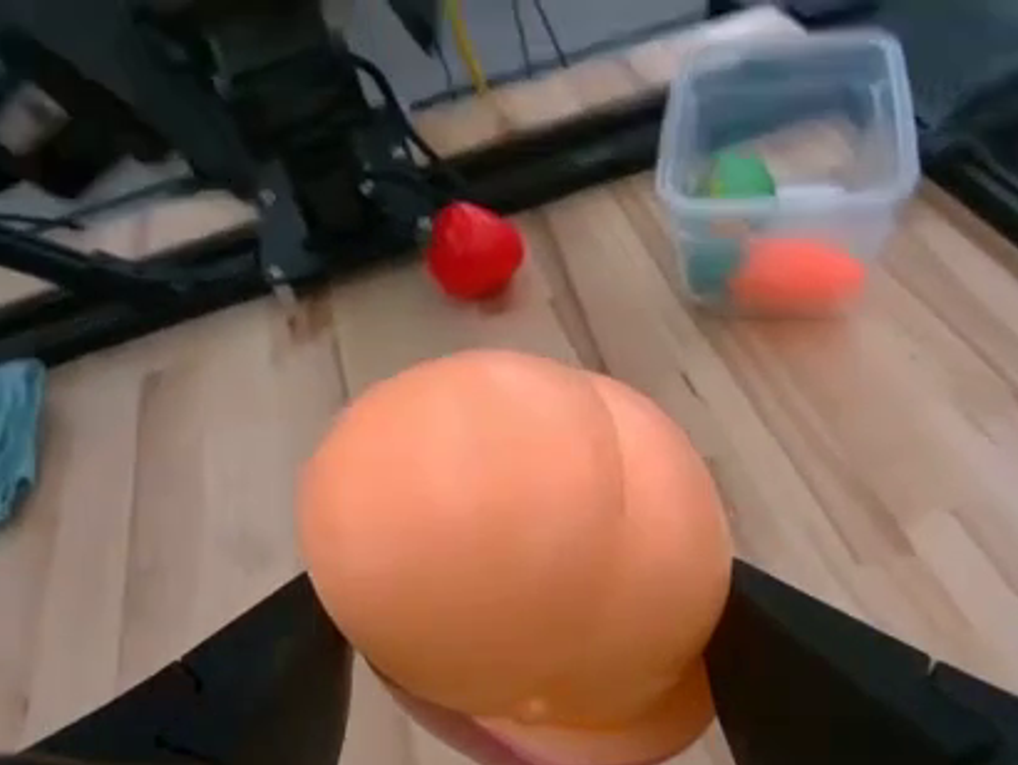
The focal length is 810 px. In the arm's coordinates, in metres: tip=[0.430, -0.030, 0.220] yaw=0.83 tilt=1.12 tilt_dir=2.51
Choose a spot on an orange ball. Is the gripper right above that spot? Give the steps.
Orange ball: pixel (512, 512)
Spot straight below the gripper: (544, 591)
Offset right in the image ≈ 0.002 m
Offset up in the image ≈ -0.012 m (measured in the arm's xy plane; from this camera angle, the point appears above the landing spot)
Image right, in the arm's axes = (cos(yaw), sin(yaw)) = (cos(0.83), sin(0.83)) = (0.675, 0.738)
Image up, in the arm's axes = (-sin(yaw), cos(yaw)) = (-0.738, 0.675)
Move = offset right * image right + offset up * image up = 0.002 * (0.675, 0.738) + (-0.012) * (-0.738, 0.675) = (0.010, -0.007) m
New position = tip + move = (0.430, -0.030) + (0.010, -0.007) = (0.440, -0.037) m
Length of the move = sqrt(0.010^2 + (-0.007)^2) = 0.012 m
Lined up (within 0.02 m)? 0.012 < 0.02, so yes
